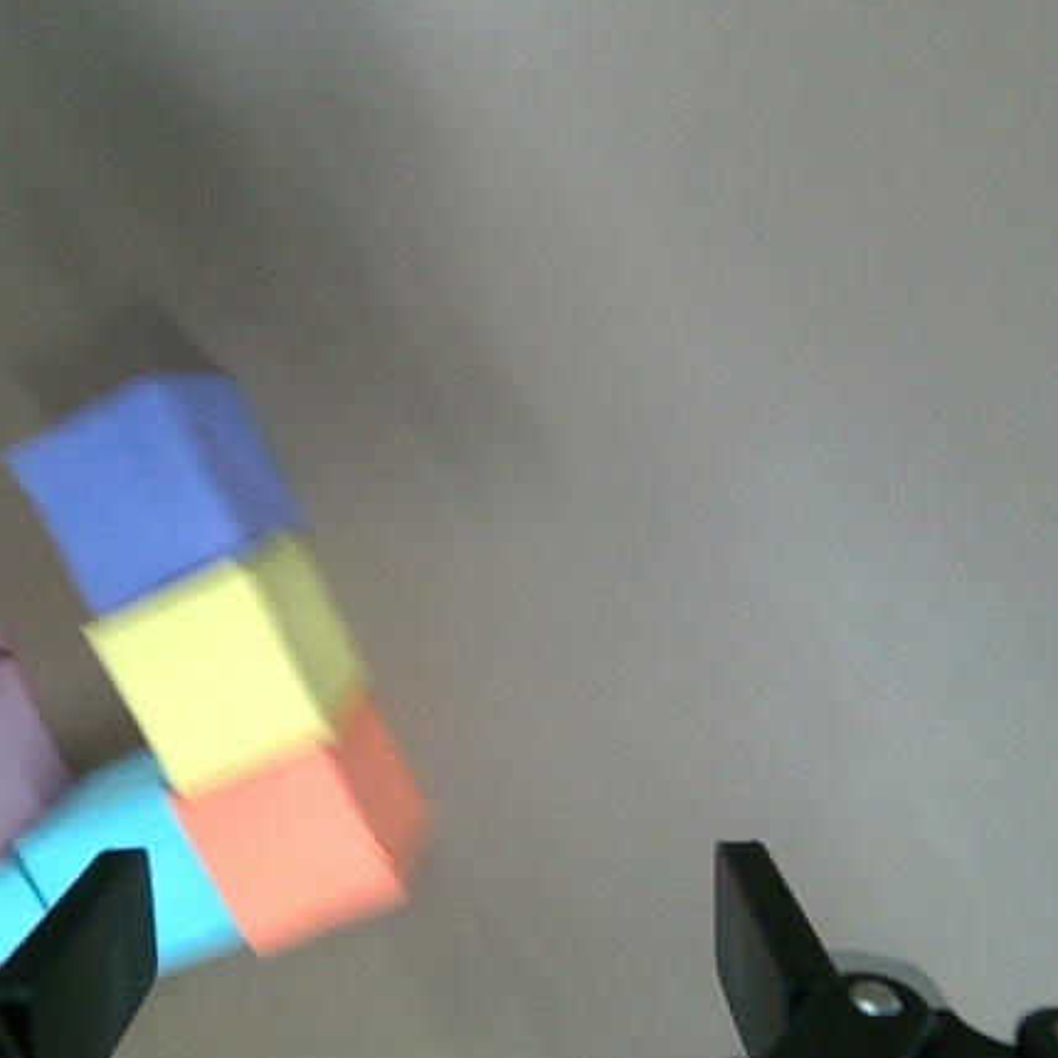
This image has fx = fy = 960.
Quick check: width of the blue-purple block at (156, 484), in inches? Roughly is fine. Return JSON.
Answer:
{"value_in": 3}
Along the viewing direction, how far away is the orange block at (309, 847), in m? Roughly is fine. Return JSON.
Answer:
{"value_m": 0.32}
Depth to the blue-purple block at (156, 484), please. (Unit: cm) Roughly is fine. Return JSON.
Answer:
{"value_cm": 31}
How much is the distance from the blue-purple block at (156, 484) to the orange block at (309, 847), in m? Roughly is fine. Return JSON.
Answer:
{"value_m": 0.13}
